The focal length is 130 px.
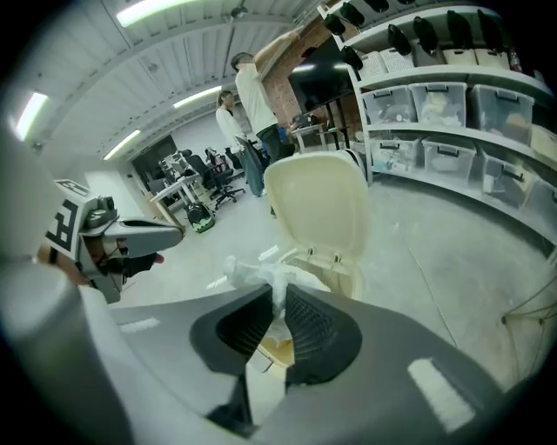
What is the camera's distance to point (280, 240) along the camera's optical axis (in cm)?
105.6

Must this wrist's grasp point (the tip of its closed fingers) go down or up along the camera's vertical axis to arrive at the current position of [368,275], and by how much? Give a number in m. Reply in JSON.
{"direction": "down", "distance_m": 0.230}

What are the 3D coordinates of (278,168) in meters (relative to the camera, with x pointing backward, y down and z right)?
(-0.204, -0.085, -0.003)

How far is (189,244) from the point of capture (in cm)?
153.0

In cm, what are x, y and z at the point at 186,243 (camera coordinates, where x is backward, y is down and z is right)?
(-158.7, 32.4, -129.1)

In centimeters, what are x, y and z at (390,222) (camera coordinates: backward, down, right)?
(-76.1, 1.7, 77.3)

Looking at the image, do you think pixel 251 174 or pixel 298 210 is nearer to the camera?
pixel 298 210

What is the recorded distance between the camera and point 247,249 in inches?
42.65

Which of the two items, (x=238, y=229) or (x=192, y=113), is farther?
(x=192, y=113)

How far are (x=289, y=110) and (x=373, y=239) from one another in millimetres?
3302

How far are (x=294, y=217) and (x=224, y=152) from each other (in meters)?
5.184

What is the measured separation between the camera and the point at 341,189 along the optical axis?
0.564 feet

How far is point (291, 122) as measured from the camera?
2781 mm

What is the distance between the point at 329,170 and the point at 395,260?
2.431 ft

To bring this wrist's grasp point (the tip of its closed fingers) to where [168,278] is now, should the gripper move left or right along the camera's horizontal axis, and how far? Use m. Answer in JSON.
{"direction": "left", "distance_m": 1.179}

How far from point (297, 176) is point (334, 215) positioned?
92mm

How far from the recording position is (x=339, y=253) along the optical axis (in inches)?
10.67

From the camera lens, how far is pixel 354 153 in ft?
3.475

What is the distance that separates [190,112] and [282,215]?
5.132 meters

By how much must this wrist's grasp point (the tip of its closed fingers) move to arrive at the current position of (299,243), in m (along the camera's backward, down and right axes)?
(-0.229, 0.008, 0.059)

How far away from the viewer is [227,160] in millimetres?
4493

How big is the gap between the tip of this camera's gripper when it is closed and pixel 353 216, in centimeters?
15.9

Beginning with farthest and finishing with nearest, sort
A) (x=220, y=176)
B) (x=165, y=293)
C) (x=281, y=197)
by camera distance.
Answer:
(x=220, y=176) > (x=165, y=293) > (x=281, y=197)

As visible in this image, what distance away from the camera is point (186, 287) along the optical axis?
0.915 m

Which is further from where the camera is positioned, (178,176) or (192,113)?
(192,113)

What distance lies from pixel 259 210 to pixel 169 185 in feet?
6.023

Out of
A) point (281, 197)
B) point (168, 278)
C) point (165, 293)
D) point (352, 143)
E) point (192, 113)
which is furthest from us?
point (192, 113)
